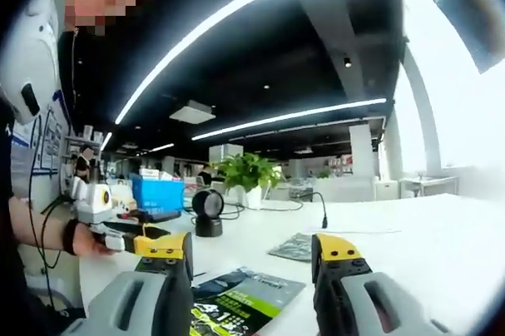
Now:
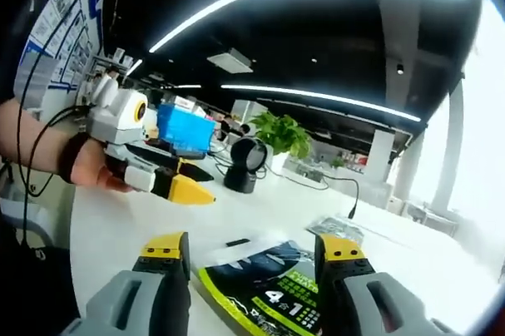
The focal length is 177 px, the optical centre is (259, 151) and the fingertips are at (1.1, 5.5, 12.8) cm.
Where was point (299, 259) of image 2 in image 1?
[243, 281]
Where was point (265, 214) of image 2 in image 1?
[227, 250]
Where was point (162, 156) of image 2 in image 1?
[130, 225]
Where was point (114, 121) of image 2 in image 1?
[89, 208]
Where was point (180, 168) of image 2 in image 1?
[144, 231]
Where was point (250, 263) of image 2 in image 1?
[200, 289]
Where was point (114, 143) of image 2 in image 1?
[94, 223]
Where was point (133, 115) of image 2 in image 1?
[101, 201]
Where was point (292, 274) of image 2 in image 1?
[232, 293]
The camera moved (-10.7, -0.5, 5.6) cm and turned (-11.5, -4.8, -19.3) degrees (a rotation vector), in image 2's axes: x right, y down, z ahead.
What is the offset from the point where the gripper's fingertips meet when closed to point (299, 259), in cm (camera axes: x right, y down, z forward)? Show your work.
Same point in image 1: (243, 281)
Lens distortion: too large to triangulate
Estimated depth: about 18.0 cm
Right of the camera: about 4.9 cm
Down from the camera: about 13.1 cm
From the fingertips = (right, down, depth) - fingertips = (4.9, 13.1, 18.0) - (1.1, 5.5, 12.8) = (3.8, 7.6, 5.2) cm
Between the fingers? no
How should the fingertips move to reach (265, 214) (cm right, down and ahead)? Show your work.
Same point in image 1: (227, 250)
Lens distortion: too large to triangulate
Estimated depth: about 34.0 cm
Right of the camera: about 1.3 cm
Down from the camera: about 12.7 cm
From the fingertips = (right, down, depth) - fingertips = (1.3, 12.7, 34.0) - (1.1, 5.5, 12.8) = (0.2, 7.2, 21.2) cm
Between the fingers? no
